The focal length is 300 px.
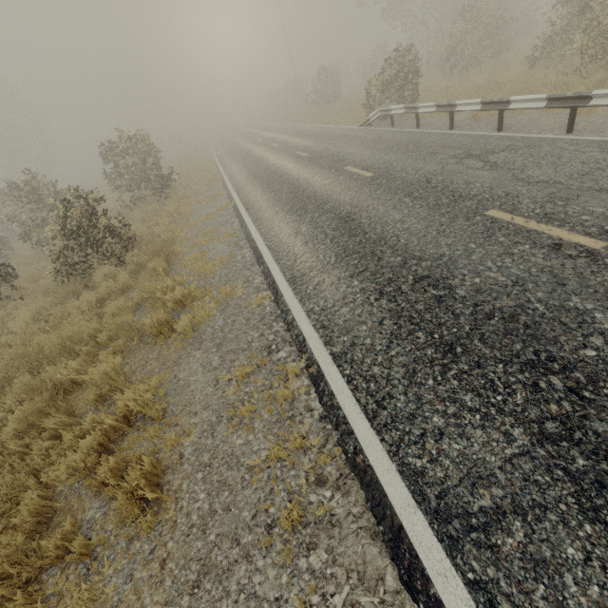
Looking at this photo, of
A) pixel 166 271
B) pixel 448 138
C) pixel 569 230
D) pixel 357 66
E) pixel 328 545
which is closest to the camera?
pixel 328 545

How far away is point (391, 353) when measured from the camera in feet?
11.4

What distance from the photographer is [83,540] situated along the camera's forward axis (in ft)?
9.72

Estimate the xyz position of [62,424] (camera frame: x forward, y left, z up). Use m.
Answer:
(4.50, 3.58, -1.78)

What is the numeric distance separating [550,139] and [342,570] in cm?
924

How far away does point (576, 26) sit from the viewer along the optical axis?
12.4 meters

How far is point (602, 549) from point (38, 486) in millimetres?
5436

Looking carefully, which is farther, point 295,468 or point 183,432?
point 183,432

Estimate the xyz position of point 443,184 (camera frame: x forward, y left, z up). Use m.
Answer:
(6.54, -2.99, 2.56)

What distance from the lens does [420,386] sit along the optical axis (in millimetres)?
3061

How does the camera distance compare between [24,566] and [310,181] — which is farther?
[310,181]

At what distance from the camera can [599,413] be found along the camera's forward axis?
2365 millimetres

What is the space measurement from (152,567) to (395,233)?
5.50m

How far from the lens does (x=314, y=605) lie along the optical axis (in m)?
2.18

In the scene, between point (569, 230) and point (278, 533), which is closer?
point (278, 533)

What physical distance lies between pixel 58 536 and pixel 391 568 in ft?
10.5

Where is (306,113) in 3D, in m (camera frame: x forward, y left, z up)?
(29.30, -0.23, 18.36)

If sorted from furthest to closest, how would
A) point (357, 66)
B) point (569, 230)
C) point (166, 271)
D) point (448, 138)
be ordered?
point (357, 66) → point (448, 138) → point (166, 271) → point (569, 230)

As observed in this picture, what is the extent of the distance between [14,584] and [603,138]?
37.3 feet

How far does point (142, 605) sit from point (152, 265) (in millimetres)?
7203

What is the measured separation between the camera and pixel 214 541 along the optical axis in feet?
8.89

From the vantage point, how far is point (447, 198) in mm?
5961
